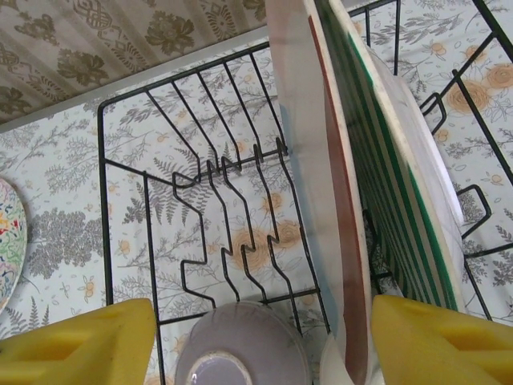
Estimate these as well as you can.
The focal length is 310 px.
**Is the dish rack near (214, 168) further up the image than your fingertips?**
Yes

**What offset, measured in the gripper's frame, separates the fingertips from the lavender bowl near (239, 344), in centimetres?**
Left: 1.5 centimeters / down: 12.4 centimeters / forward: 8.9 centimeters

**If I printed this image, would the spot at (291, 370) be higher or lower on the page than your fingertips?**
Lower

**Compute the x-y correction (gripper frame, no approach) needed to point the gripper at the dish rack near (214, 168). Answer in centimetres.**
Left: 4.8 centimeters / down: 5.0 centimeters

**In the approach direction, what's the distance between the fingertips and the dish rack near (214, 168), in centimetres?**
25.2 centimeters

